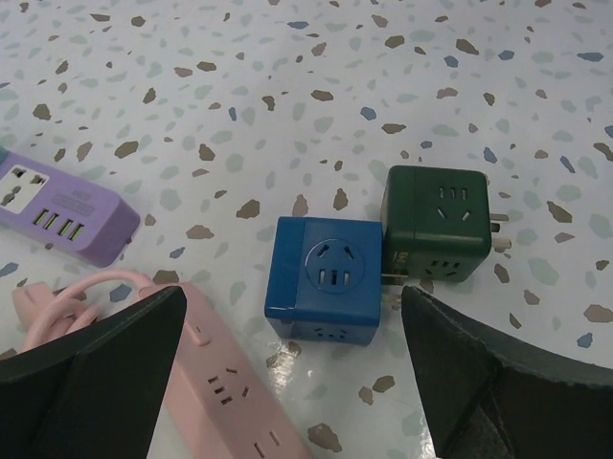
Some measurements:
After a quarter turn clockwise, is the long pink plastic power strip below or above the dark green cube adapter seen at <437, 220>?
above
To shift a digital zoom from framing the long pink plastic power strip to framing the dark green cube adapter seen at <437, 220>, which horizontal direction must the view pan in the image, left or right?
right
